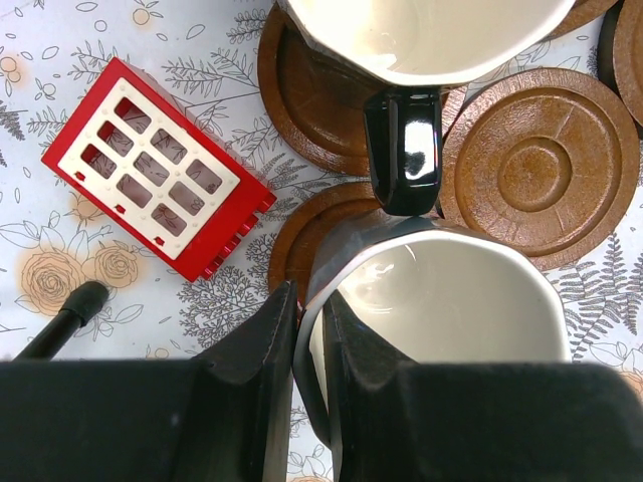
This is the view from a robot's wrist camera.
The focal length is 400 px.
> Compare the depth of the spot at pixel (154, 230) and the spot at pixel (76, 282). Which is farther?
the spot at pixel (76, 282)
> Guess how far the spot at pixel (84, 151) is from the lens.
18.8cm
> Find the distance between the spot at pixel (417, 312) and the camera.
19.4cm
> What is the direct line distance between the spot at pixel (84, 151) and the spot at pixel (589, 36)?
26.4cm
> What depth would a depth sensor at the camera report for the spot at pixel (362, 190)?
21.4cm
> What's the as-the-crow-flies distance from the spot at pixel (289, 169) to the spot at pixel (76, 282)?
14.7cm
> How far away from the viewer does the spot at pixel (289, 169) sit?
22.2cm
> Are the camera and the spot at pixel (589, 36) separated by more than 10cm?
yes
